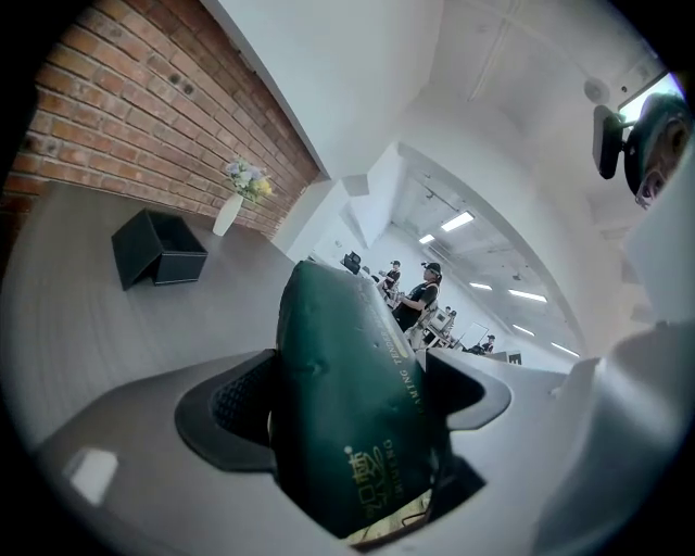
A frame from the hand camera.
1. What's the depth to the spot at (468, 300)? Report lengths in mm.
The camera is 4250 mm from the spot at (468, 300).
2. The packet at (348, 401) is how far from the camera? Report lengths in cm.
Around 6.6 cm.
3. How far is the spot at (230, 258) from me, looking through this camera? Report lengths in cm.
It's 55.9 cm away.
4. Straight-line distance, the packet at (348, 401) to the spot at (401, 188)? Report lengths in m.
My estimate is 3.668 m.
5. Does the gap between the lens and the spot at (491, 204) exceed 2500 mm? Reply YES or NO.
NO
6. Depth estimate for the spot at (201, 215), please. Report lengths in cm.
Close to 62.3 cm.
